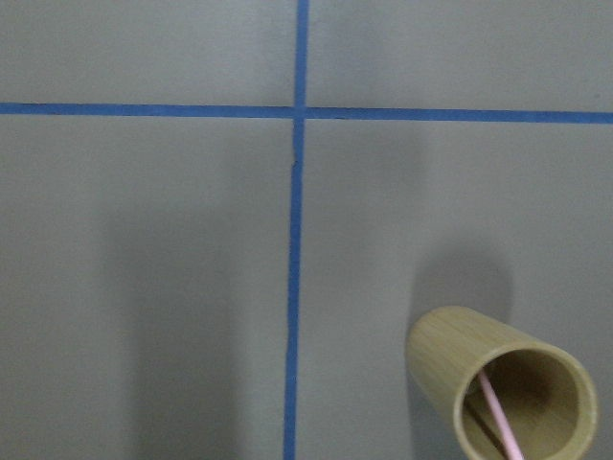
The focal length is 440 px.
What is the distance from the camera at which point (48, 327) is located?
372 mm

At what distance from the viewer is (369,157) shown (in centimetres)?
38.0

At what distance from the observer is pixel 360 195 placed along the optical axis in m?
0.379

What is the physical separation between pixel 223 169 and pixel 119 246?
11.0 cm

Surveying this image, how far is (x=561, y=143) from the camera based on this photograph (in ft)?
1.256

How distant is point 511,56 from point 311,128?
0.609 feet

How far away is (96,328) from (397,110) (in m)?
0.315

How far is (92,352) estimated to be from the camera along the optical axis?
1.219ft

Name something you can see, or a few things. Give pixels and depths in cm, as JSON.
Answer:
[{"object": "wooden cup", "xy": [441, 359], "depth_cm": 29.6}]

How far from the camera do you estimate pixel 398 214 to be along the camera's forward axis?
0.379 meters

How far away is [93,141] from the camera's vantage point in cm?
37.7

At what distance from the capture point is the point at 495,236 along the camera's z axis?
14.95 inches

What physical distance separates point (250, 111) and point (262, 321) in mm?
180

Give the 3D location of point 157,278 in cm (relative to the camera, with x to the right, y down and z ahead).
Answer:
(-12.7, 4.2, 37.5)

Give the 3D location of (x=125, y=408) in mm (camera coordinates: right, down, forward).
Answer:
(-152, 151, 371)
